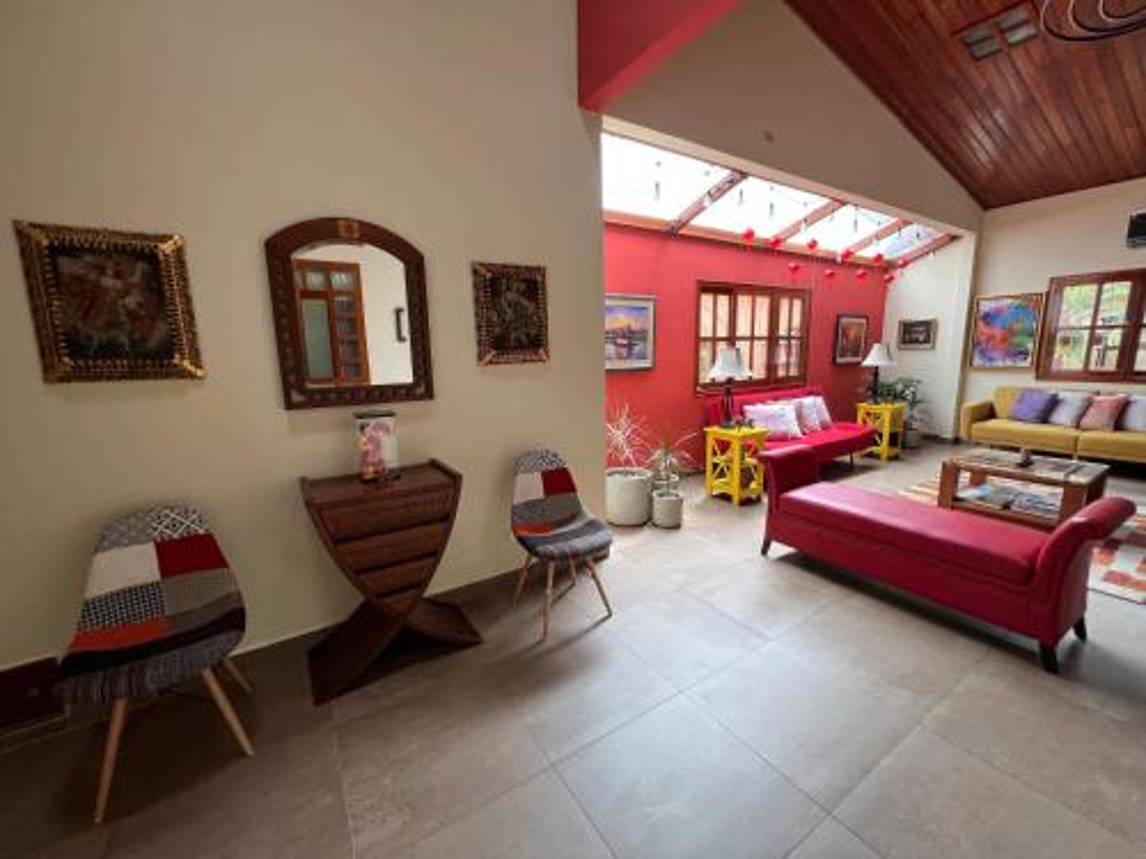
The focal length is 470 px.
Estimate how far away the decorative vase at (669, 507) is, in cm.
355.5
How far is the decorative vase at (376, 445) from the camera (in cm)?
207.8
